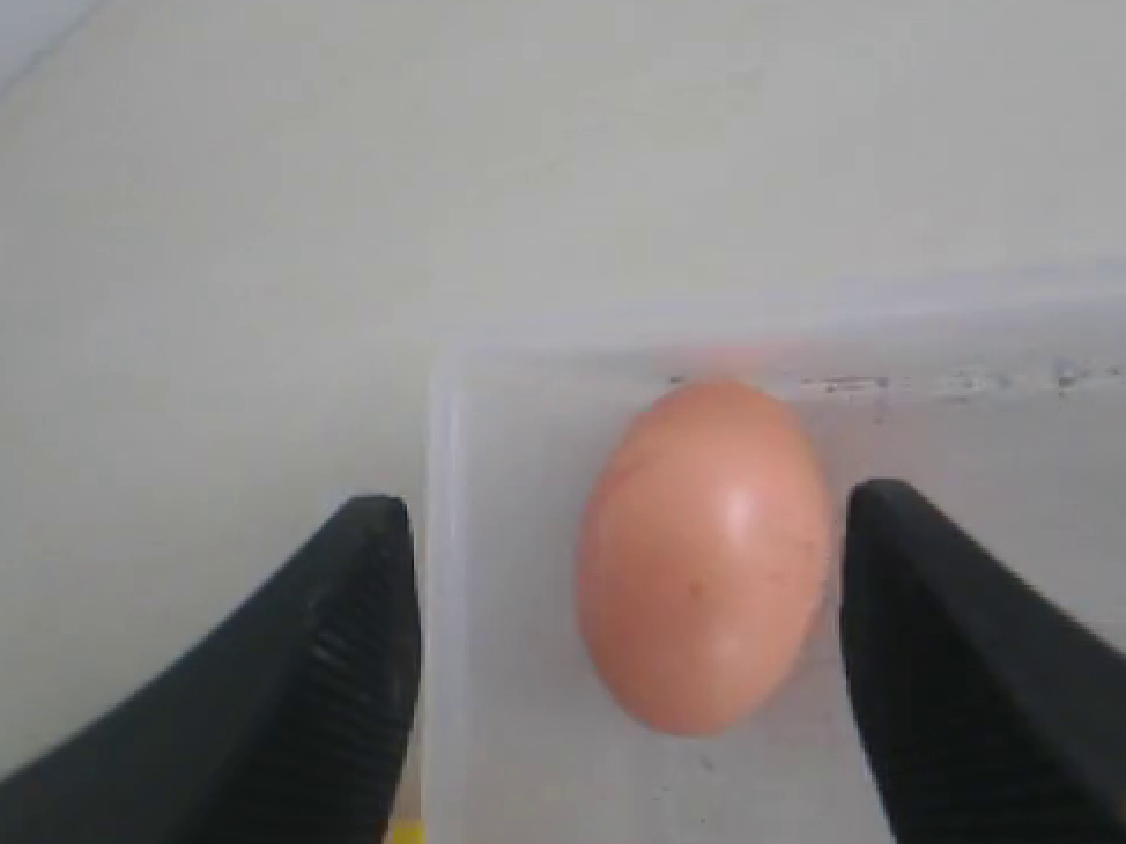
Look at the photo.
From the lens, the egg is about 17.3 cm away.
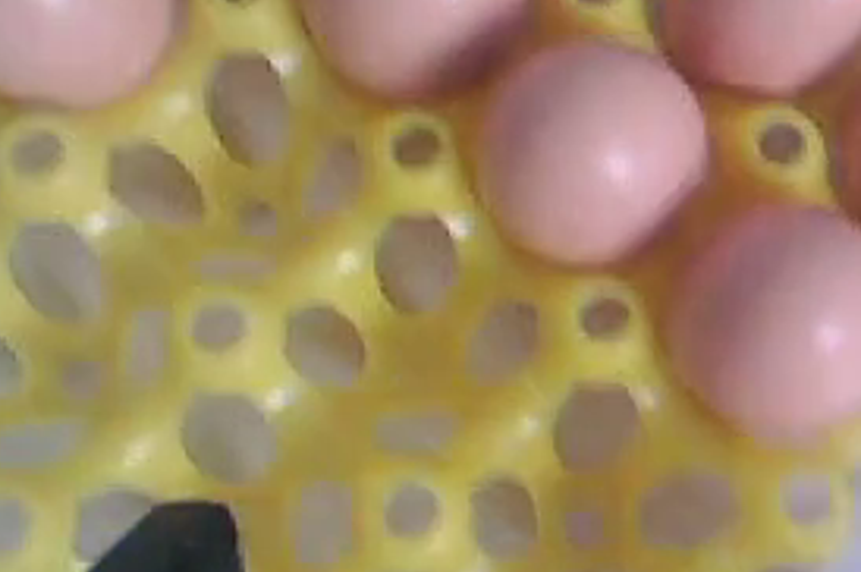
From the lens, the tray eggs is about 26.2 cm away.
